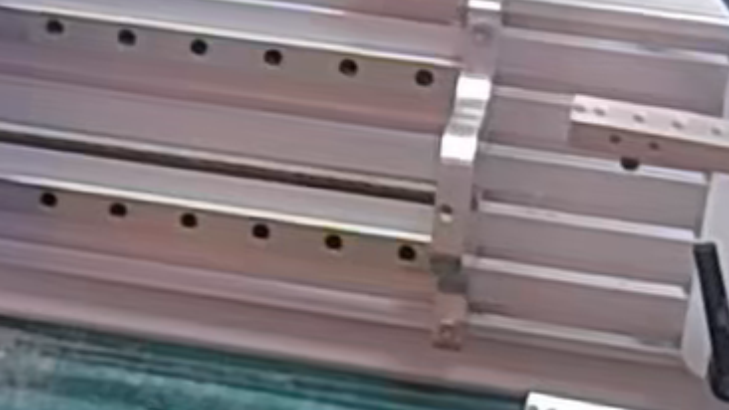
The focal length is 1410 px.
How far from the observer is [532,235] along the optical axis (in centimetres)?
47.5

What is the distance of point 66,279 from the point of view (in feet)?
1.66

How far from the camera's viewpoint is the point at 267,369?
536 millimetres

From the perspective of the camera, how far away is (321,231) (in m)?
0.48

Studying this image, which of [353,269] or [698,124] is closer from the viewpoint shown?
[698,124]

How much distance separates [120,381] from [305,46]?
15.3 centimetres

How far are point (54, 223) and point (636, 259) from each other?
0.655ft

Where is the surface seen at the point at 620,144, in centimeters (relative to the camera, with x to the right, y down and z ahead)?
(6.6, -1.6, 36.0)

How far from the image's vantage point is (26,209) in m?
0.50

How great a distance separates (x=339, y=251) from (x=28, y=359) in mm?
137

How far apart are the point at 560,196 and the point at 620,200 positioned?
0.02 metres

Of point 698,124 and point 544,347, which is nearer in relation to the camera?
point 698,124

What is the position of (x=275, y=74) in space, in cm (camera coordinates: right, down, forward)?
(-2.9, -4.3, 46.3)

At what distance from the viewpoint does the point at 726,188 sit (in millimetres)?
448

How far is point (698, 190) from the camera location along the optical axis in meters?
0.46

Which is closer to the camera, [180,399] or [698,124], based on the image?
[698,124]

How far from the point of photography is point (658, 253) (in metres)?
0.47

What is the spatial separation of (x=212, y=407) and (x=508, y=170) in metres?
0.14

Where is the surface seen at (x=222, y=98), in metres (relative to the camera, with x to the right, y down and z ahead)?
(-0.047, -0.035, 0.467)

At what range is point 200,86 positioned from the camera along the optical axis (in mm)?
467

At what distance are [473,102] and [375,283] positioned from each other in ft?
0.25
